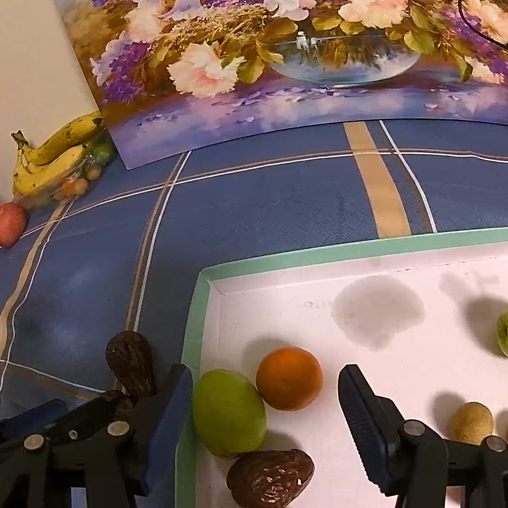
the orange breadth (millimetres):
36
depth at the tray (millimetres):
178
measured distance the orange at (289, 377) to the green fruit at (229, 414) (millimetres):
36
